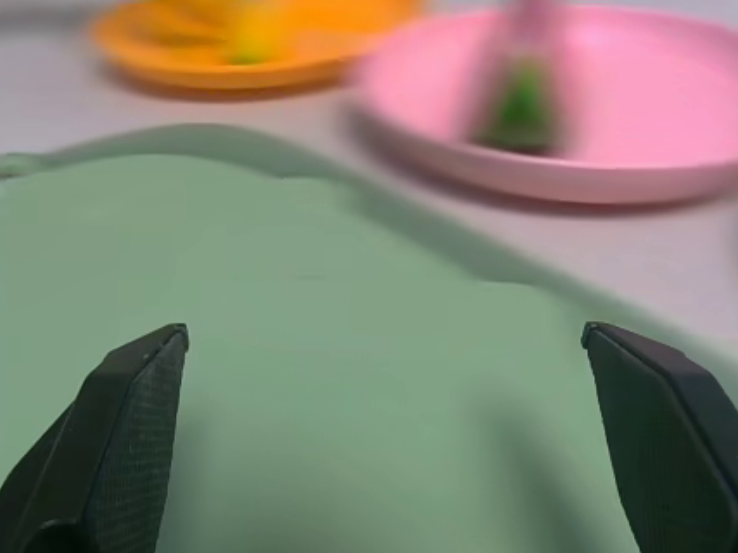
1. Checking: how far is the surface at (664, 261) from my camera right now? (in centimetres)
Its depth is about 21.1 cm.
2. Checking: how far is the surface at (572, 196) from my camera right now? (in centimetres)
Its depth is about 23.6 cm.
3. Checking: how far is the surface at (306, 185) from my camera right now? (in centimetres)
Its depth is about 25.3 cm.
